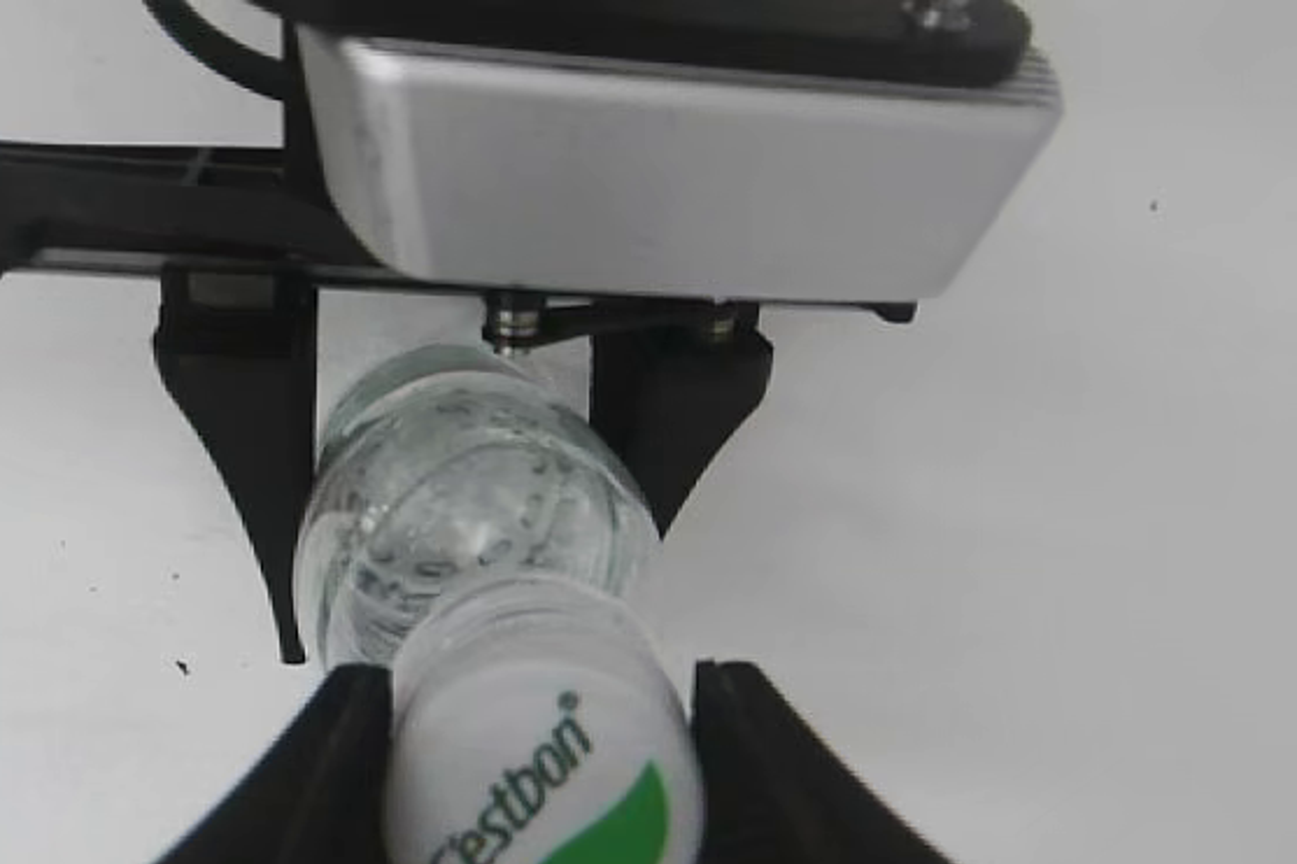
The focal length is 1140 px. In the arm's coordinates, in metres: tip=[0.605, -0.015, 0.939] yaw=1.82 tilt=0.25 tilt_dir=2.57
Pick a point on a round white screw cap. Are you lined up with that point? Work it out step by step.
Round white screw cap: at (539, 804)
Where the gripper would land: (546, 756)
Error right in the image ≈ -0.003 m
Error up in the image ≈ 0.003 m
Image right, in the arm's axes = (cos(yaw), sin(yaw)) = (cos(1.82), sin(1.82)) = (-0.247, 0.969)
Image up, in the arm's axes = (-sin(yaw), cos(yaw)) = (-0.969, -0.247)
Move = error right × image right + error up × image up = -0.003 × (-0.247, 0.969) + 0.003 × (-0.969, -0.247) = (-0.002, -0.004) m
Goal = tip + move = (0.605, -0.015) + (-0.002, -0.004) = (0.603, -0.019) m
Distance to move = √((-0.002)² + (-0.004)²) = 0.004 m
Lined up (within 0.02 m)? 0.004 < 0.02, so yes
